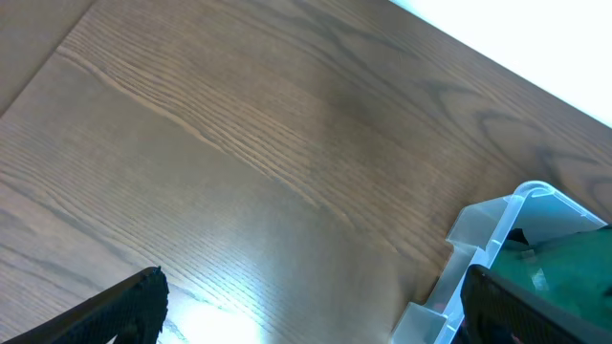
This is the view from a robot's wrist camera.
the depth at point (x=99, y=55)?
Around 456 millimeters
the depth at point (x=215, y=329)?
Around 420 millimeters
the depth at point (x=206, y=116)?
Around 458 millimeters
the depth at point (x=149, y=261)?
Around 424 millimeters
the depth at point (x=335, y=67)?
Around 486 millimeters
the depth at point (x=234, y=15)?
Around 483 millimeters
